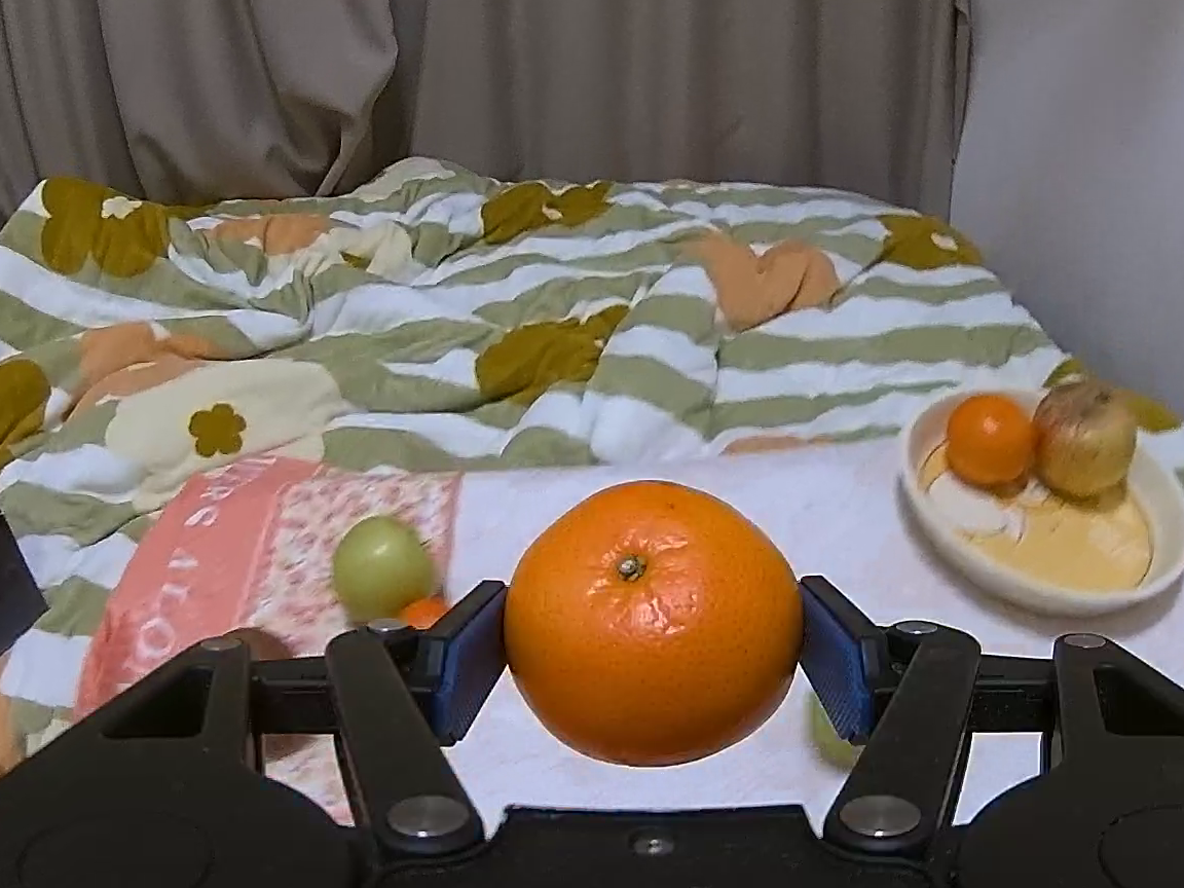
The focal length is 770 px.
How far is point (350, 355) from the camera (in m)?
0.85
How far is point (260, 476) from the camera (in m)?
0.45
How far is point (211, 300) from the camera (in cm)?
90.6
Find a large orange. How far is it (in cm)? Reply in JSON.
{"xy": [652, 612], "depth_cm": 12.2}
